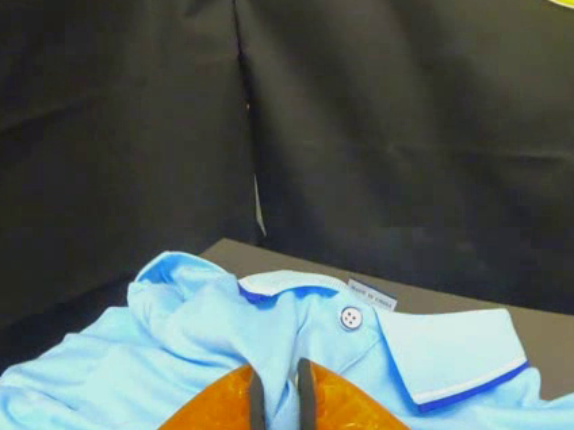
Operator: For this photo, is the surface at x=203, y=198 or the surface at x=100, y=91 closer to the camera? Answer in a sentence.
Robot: Between the surface at x=203, y=198 and the surface at x=100, y=91, the one more in the foreground is the surface at x=100, y=91.
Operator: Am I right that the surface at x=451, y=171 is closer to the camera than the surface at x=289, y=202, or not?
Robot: Yes
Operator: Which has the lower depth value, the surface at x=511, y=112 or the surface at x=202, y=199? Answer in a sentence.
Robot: Out of the surface at x=511, y=112 and the surface at x=202, y=199, closest to the camera is the surface at x=511, y=112.
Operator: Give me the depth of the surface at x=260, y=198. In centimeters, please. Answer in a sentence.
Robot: The camera is separated from the surface at x=260, y=198 by 93.0 centimetres.
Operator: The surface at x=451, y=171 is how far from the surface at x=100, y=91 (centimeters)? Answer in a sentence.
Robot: The surface at x=100, y=91 and the surface at x=451, y=171 are 61.6 centimetres apart.
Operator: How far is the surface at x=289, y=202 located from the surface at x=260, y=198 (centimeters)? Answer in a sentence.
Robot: The Euclidean distance from the surface at x=289, y=202 to the surface at x=260, y=198 measures 6.3 centimetres.
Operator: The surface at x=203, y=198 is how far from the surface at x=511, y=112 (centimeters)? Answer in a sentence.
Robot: As the crow flies, the surface at x=511, y=112 to the surface at x=203, y=198 is 57.2 centimetres.
